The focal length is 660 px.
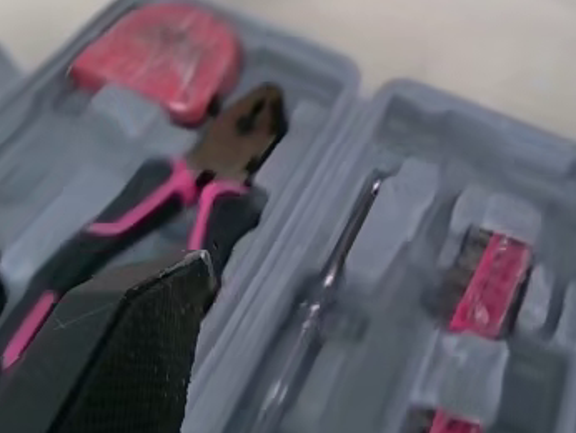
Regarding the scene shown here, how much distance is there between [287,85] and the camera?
30.1 cm

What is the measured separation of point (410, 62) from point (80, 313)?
28.3 centimetres

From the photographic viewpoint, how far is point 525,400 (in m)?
0.22

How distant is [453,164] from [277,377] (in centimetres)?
12.5

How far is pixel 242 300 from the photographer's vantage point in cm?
22.6

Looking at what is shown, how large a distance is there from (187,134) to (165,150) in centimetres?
1.2

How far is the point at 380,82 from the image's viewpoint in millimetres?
319

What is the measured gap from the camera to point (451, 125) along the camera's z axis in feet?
0.95

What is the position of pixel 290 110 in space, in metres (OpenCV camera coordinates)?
(0.002, -0.046, 0.289)

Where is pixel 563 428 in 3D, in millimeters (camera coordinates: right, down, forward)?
(94, 73, 210)

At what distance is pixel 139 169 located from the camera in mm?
264

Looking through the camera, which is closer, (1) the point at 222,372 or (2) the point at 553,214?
(1) the point at 222,372

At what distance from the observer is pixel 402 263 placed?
24.8 centimetres

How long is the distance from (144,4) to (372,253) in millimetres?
163

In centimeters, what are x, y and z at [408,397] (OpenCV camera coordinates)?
(4.2, 6.2, 21.9)

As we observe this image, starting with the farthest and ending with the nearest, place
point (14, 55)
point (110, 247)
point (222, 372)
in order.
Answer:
point (14, 55), point (110, 247), point (222, 372)

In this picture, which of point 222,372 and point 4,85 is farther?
point 4,85

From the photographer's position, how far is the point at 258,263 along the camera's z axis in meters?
0.23

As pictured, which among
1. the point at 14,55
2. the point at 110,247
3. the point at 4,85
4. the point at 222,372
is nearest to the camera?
the point at 222,372

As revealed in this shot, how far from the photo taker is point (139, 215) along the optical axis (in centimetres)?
24.5

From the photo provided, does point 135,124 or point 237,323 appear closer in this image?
point 237,323

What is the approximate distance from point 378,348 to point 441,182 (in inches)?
3.17

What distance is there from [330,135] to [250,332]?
0.10 meters
